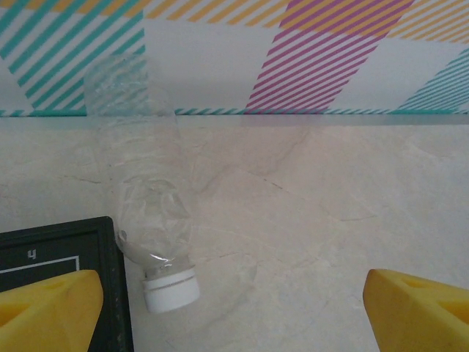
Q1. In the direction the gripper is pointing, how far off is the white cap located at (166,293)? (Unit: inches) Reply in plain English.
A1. Along the gripper's pointing direction, the white cap located at (166,293) lies ahead of the fingertips by 1.8 inches.

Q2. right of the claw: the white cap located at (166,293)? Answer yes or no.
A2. no

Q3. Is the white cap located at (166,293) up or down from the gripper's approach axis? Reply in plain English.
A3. In the gripper's own frame, the vertical direction toward the white cap located at (166,293) is down.

